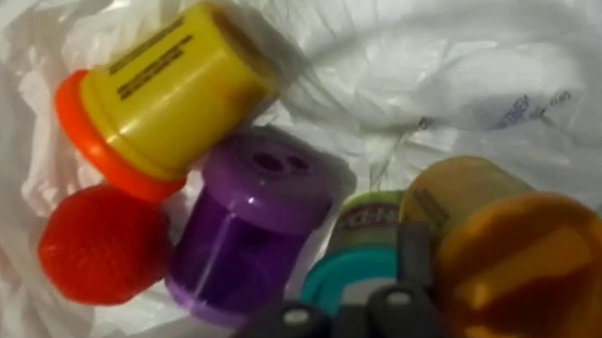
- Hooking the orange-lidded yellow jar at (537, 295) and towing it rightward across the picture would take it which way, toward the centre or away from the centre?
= away from the centre
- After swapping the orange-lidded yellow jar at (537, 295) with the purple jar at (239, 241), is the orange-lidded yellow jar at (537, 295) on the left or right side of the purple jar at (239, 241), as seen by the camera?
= left
